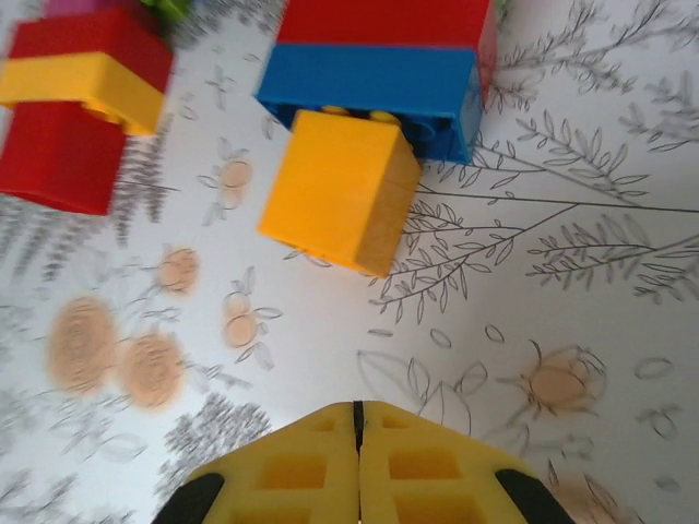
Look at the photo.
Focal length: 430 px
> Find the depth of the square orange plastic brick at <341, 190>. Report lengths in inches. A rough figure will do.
5 in or so.
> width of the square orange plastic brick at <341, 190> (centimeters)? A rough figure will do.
Roughly 4 cm.
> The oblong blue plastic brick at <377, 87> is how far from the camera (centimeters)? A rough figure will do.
Looks like 12 cm.
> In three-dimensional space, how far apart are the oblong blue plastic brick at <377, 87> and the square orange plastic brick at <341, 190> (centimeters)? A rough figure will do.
3 cm
